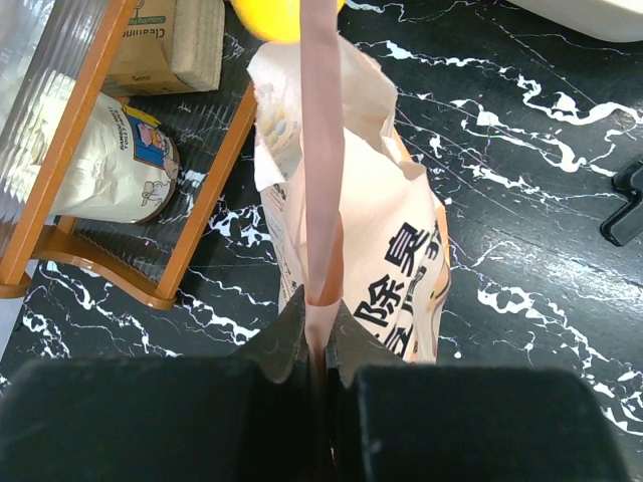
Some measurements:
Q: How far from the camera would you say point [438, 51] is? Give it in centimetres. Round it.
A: About 37 cm
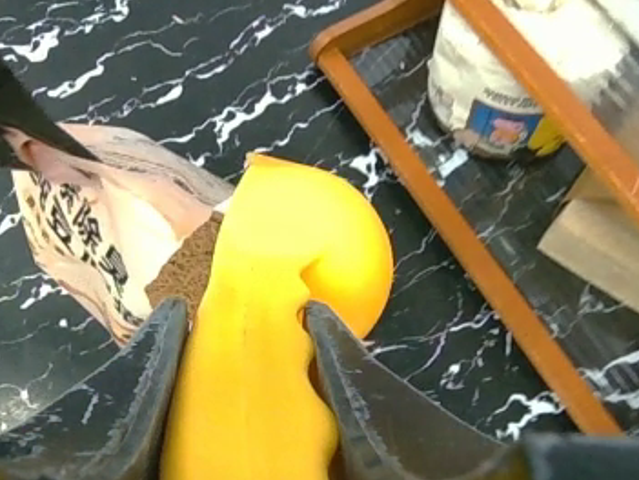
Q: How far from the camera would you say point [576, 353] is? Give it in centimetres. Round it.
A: About 53 cm
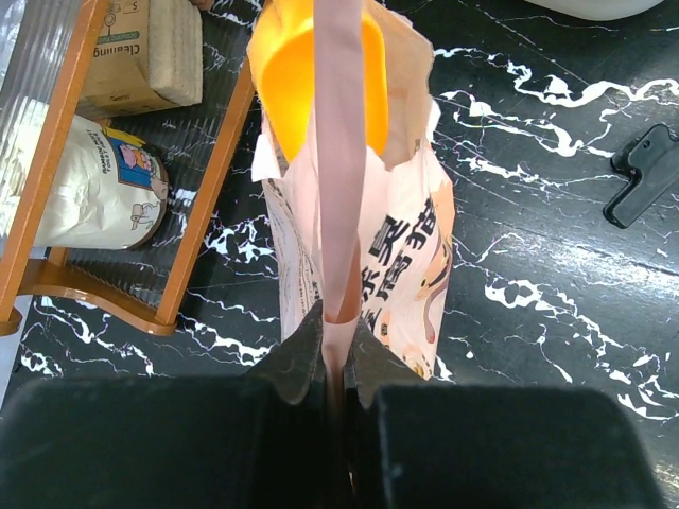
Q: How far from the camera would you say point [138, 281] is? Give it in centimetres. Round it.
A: About 46 cm
